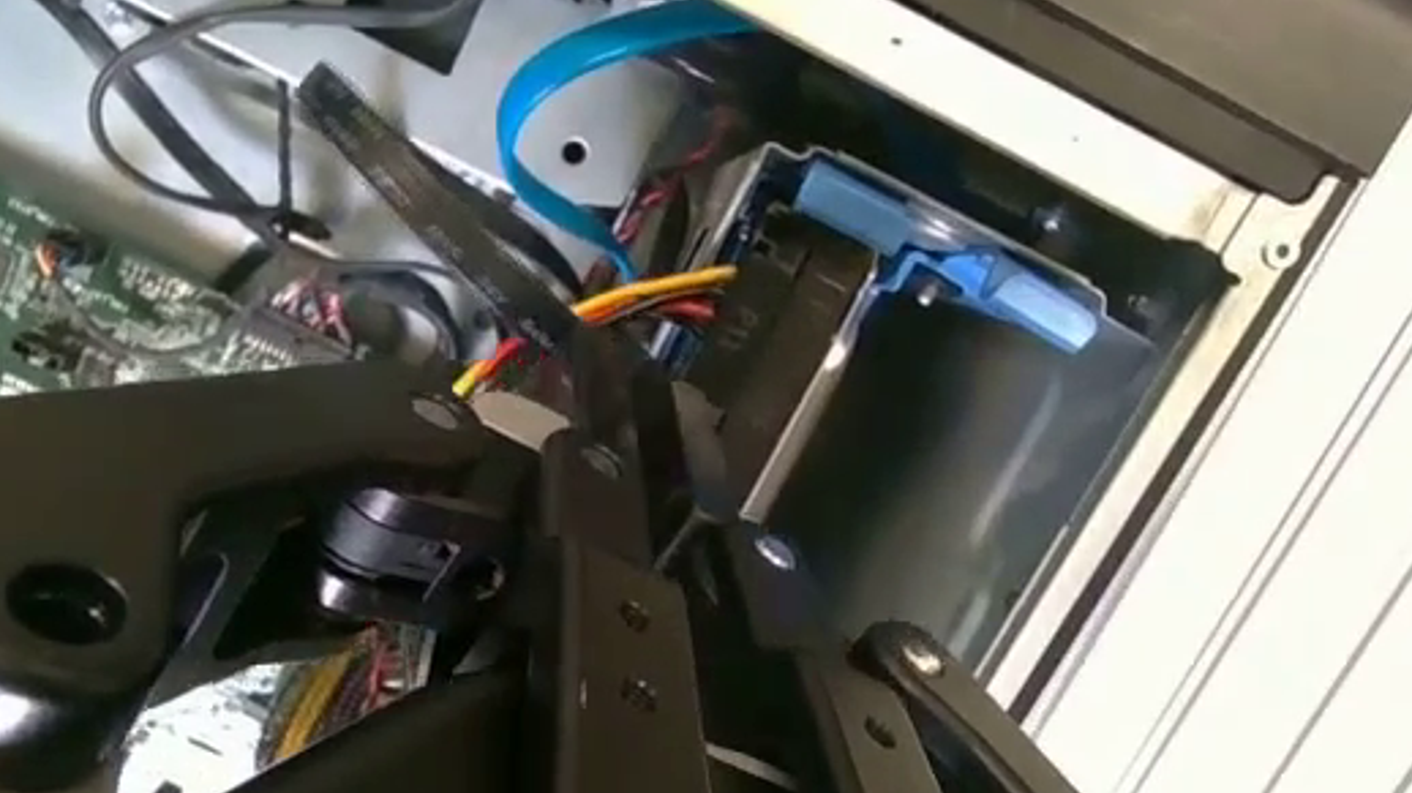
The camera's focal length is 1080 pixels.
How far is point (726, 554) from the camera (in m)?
0.120
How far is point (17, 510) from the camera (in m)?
0.073
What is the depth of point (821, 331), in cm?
16.9
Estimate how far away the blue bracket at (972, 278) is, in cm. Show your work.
True size ~ 4.9 cm
Edge pixels: (796, 199), (1094, 334)
Apparent size = sqrt((1094 - 796)**2 + (334 - 199)**2) = 327 px
Depth = focal length * true size / apparent size = 1080 * 4.9 / 327 = 16.2 cm
